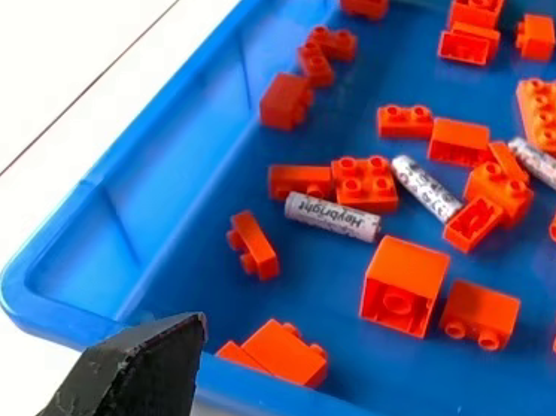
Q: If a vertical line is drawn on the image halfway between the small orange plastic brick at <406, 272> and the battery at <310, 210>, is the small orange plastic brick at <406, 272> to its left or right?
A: right
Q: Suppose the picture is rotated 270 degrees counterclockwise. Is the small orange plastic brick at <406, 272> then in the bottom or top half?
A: bottom
